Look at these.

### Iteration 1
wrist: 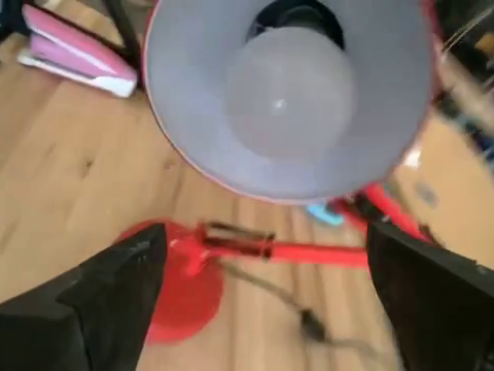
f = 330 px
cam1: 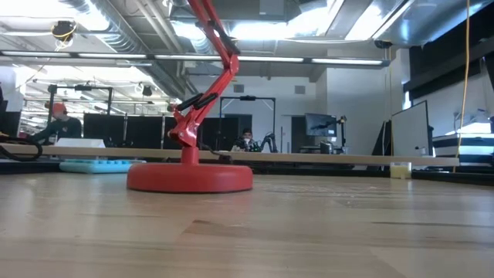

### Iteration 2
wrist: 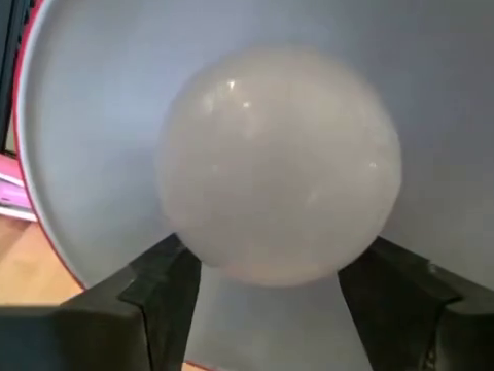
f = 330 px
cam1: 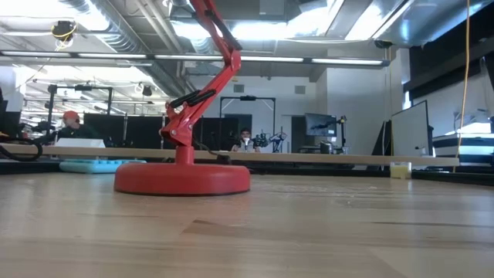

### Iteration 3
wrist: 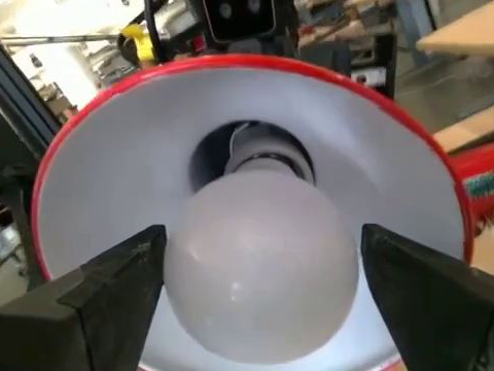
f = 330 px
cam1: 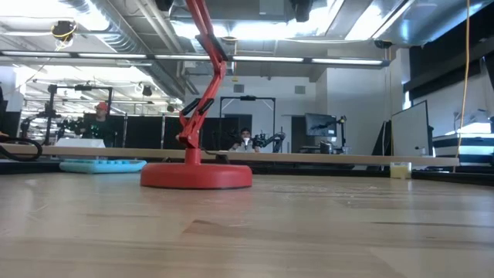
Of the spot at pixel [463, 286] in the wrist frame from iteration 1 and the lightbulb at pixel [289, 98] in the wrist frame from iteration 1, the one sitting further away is the lightbulb at pixel [289, 98] in the wrist frame from iteration 1.
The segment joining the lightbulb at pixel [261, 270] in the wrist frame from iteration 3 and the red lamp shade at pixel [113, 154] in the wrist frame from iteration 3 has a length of 2.3 in.
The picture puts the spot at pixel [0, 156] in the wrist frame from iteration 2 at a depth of 18.5 in.
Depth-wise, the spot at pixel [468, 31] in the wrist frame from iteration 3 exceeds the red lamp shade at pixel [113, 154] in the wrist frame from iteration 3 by 33.9 in.
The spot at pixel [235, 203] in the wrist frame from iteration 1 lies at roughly 22.3 in from the camera.
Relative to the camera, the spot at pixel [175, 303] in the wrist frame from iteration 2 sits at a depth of 3.0 in.
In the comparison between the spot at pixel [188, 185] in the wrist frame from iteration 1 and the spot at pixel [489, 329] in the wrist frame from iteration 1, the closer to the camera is the spot at pixel [489, 329] in the wrist frame from iteration 1.
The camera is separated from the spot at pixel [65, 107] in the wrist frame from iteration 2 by 3.4 in.
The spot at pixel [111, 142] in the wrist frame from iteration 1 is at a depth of 19.9 in.
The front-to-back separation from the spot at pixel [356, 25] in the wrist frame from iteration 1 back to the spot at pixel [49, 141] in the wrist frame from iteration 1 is 11.5 in.
